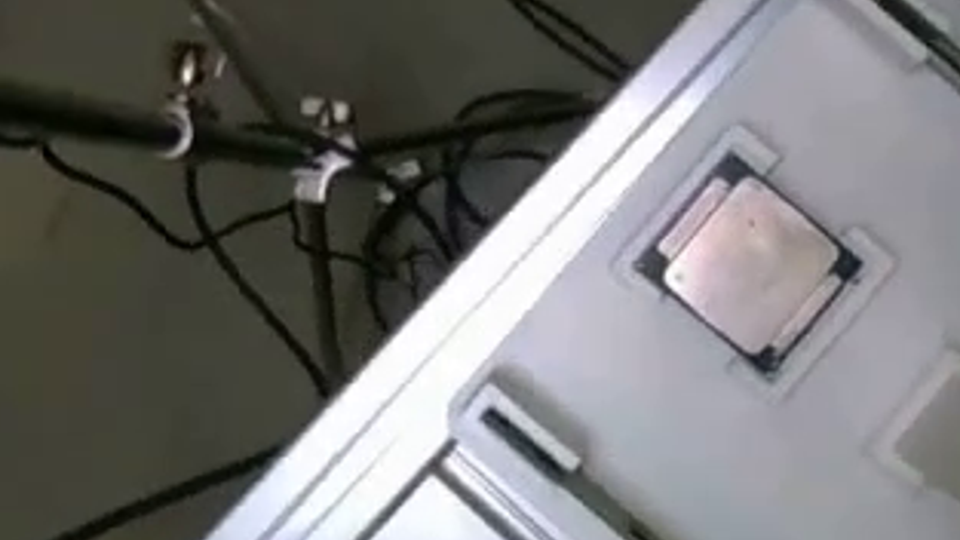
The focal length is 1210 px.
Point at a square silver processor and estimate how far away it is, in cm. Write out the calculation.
Position in the image: (749, 268)
Opposite edges: (688, 212), (812, 317)
Apparent span = sqrt((812 - 688)**2 + (317 - 212)**2) = 162 px
Actual span ~ 4.8 cm
Depth = focal length * actual span / apparent span = 1210 * 4.8 / 162 = 35.9 cm
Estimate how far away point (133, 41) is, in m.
1.229
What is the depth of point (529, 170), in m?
1.222
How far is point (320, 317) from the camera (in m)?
0.963
